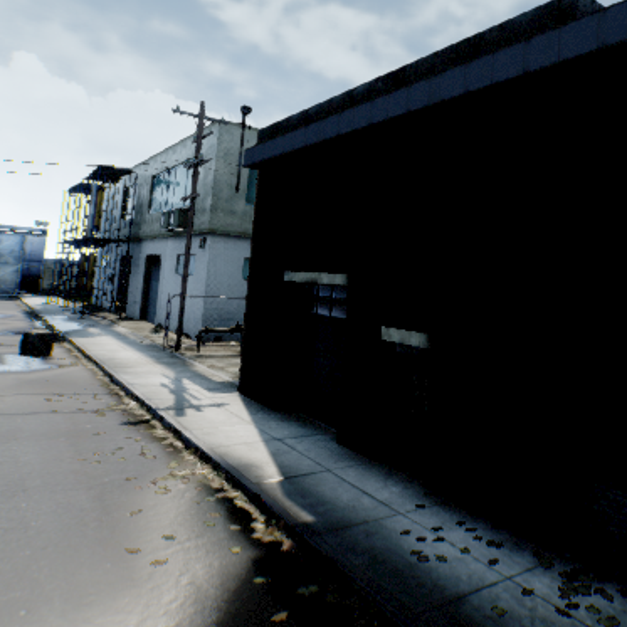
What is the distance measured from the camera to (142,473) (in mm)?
9559

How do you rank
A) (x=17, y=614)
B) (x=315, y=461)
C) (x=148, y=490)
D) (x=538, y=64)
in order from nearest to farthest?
(x=538, y=64) → (x=17, y=614) → (x=148, y=490) → (x=315, y=461)

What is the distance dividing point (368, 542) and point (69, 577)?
10.7ft

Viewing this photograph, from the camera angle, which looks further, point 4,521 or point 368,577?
point 4,521

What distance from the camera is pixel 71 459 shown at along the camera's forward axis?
10060 mm

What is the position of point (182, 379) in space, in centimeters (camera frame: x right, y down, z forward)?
(-369, 176, 1656)

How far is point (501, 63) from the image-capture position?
5682 millimetres

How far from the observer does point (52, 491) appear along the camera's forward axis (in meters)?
8.70

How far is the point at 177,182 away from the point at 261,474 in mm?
23362

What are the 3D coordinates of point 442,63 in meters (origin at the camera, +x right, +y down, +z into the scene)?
(2.18, -4.22, 8.37)

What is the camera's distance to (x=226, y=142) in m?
24.1

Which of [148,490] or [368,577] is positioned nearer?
[368,577]

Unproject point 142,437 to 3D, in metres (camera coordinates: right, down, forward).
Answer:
(-3.27, 2.32, 11.45)

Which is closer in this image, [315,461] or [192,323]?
[315,461]

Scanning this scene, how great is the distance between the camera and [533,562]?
6.56 meters

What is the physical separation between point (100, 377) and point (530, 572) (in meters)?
13.9

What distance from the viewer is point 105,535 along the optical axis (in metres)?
7.42

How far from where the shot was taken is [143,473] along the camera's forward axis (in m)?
9.56

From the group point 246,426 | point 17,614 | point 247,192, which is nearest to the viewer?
point 17,614

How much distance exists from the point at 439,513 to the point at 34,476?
244 inches

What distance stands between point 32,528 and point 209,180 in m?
19.0

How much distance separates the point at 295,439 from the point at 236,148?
16934 millimetres

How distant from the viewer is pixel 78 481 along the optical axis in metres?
9.11
